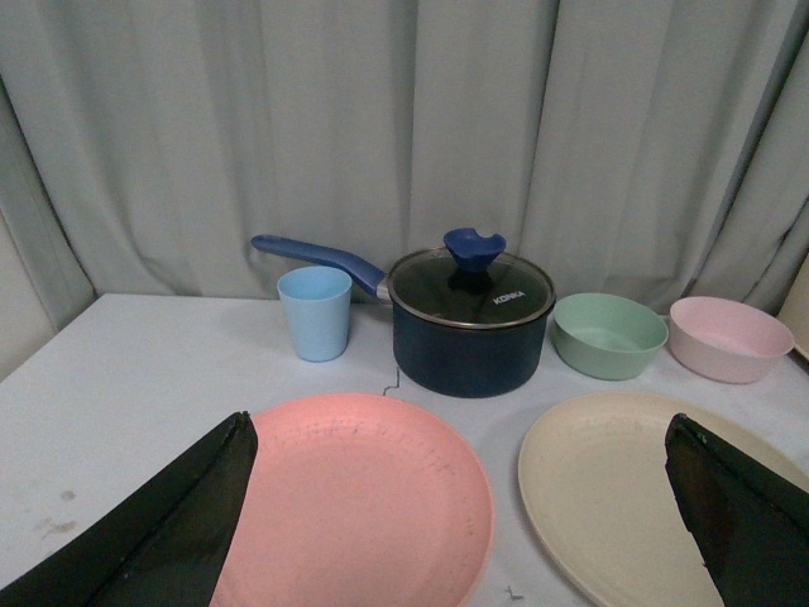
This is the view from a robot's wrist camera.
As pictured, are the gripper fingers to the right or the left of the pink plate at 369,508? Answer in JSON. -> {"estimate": "right"}
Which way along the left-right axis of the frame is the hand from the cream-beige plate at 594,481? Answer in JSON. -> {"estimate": "left"}
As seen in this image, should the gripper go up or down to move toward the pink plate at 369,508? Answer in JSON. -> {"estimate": "down"}
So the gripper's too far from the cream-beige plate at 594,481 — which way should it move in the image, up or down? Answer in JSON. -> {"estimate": "down"}
